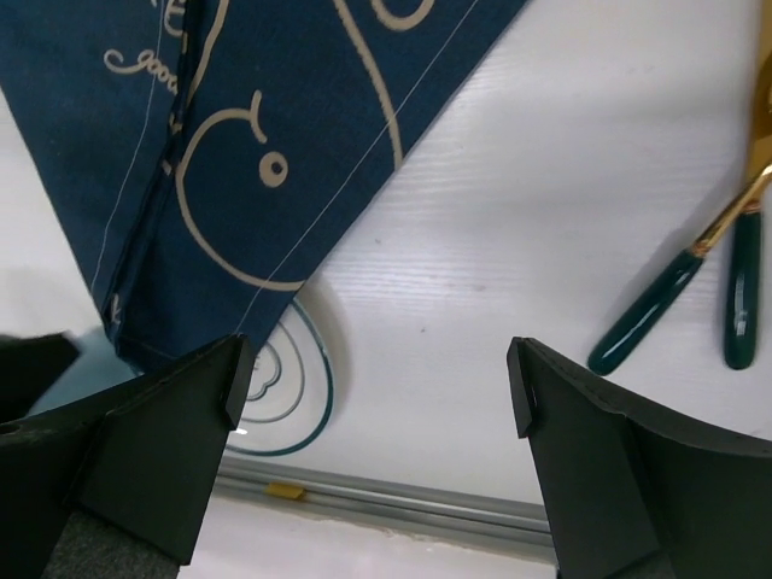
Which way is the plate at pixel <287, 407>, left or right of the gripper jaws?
left
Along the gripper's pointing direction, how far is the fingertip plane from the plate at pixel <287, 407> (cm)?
7.7
